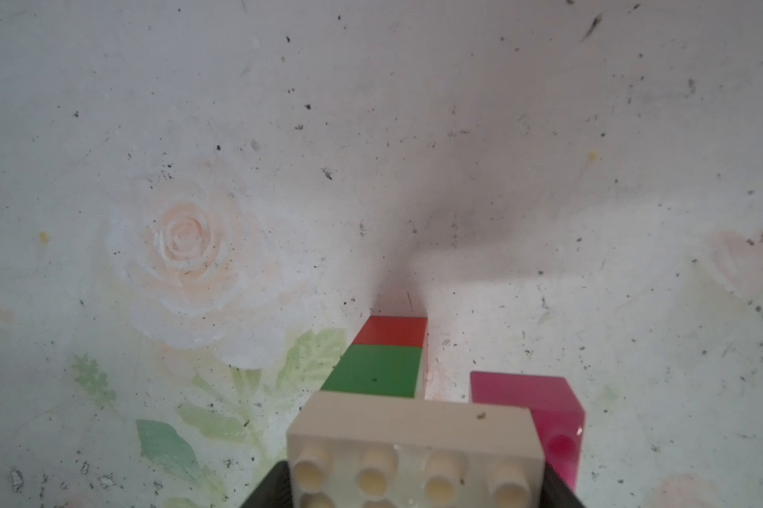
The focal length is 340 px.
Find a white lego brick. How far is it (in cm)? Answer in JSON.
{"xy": [406, 469], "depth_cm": 8.1}
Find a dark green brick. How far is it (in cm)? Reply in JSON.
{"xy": [382, 370], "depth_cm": 13.3}
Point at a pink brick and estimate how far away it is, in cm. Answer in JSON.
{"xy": [552, 421], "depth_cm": 11.1}
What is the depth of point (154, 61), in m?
0.172
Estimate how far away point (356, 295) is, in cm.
18.6
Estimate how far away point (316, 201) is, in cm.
17.8
